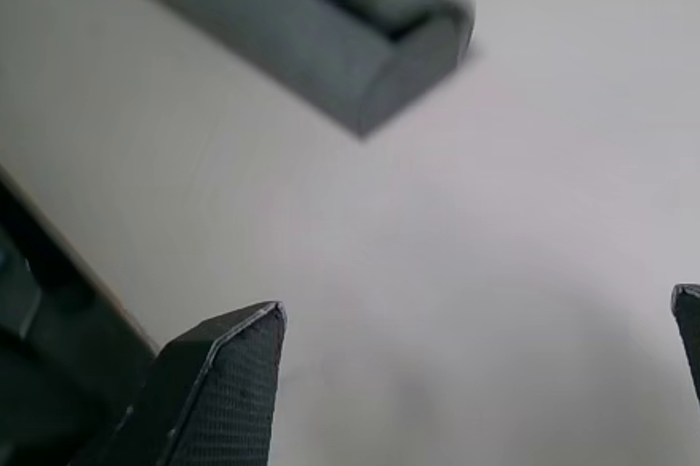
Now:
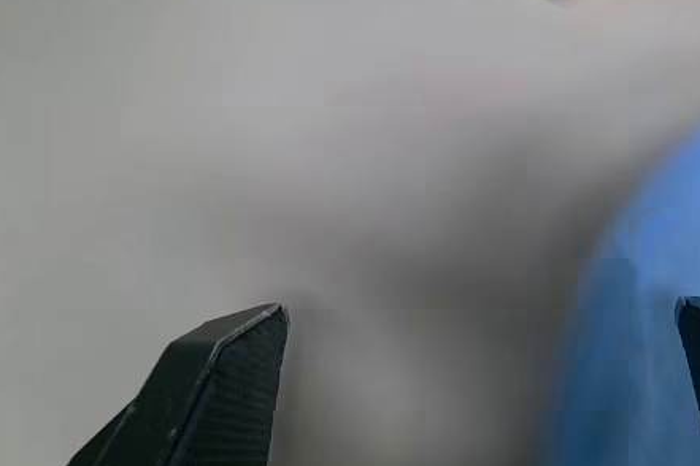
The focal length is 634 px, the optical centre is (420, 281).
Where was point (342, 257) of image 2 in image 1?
out of view
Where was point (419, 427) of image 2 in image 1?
out of view
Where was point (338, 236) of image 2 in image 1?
out of view
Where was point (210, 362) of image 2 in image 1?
on the gripper
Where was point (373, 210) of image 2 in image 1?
out of view
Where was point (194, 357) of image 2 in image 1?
on the gripper
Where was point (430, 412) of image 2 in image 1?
out of view
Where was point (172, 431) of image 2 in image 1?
on the gripper
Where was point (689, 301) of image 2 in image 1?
on the gripper
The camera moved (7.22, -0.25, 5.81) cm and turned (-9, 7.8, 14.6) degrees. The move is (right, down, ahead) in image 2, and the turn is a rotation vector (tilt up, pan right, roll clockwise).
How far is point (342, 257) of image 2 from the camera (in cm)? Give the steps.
Match in image 1: out of view, so can't triangulate
Depth by eye ≈ 12.5 cm
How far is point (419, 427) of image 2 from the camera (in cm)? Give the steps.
Match in image 1: out of view, so can't triangulate
Depth by eye ≈ 11.1 cm
